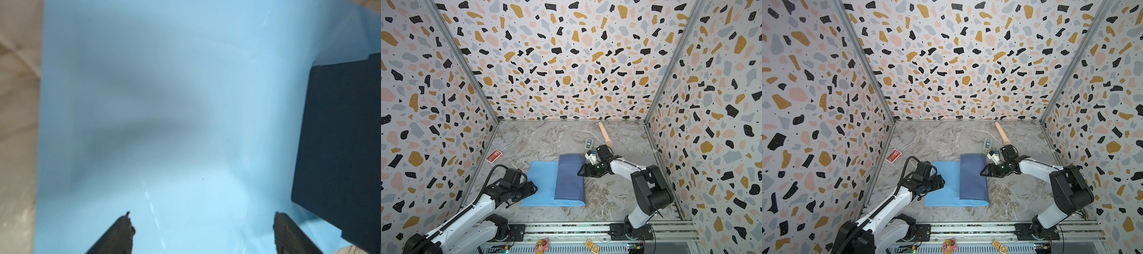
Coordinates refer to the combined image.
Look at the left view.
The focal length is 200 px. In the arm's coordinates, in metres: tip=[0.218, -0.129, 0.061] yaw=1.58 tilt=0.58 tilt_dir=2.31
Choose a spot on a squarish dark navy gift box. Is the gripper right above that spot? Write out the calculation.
Squarish dark navy gift box: pixel (345, 142)
Where the gripper would land: (168, 183)
Offset right in the picture: about 0.135 m
Offset up in the picture: about 0.023 m
Picture right, in the arm's axes = (cos(yaw), sin(yaw)) = (cos(1.58), sin(1.58)) = (-0.009, 1.000)
Picture up, in the arm's axes = (-sin(yaw), cos(yaw)) = (-1.000, -0.009)
Move = offset right * picture right + offset up * picture up = 0.135 * (-0.009, 1.000) + 0.023 * (-1.000, -0.009) = (-0.024, 0.135) m
Goal = tip + move = (0.218, -0.129) + (-0.024, 0.135) = (0.194, 0.006) m
Distance to move = sqrt((-0.024)^2 + 0.135^2) = 0.137 m
Lined up (within 0.02 m)? 0.137 >= 0.02, so no
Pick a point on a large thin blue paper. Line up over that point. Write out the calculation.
Large thin blue paper: pixel (169, 80)
Where the gripper would land: (168, 183)
Offset right in the picture: about 0.002 m
Offset up in the picture: about 0.068 m
Picture right, in the arm's axes = (cos(yaw), sin(yaw)) = (cos(1.58), sin(1.58)) = (-0.009, 1.000)
Picture up, in the arm's axes = (-sin(yaw), cos(yaw)) = (-1.000, -0.009)
Move = offset right * picture right + offset up * picture up = 0.002 * (-0.009, 1.000) + 0.068 * (-1.000, -0.009) = (-0.068, 0.001) m
Goal = tip + move = (0.218, -0.129) + (-0.068, 0.001) = (0.150, -0.128) m
Distance to move = sqrt((-0.068)^2 + 0.001^2) = 0.068 m
Lined up before the move (within 0.02 m)? 0.068 >= 0.02, so no
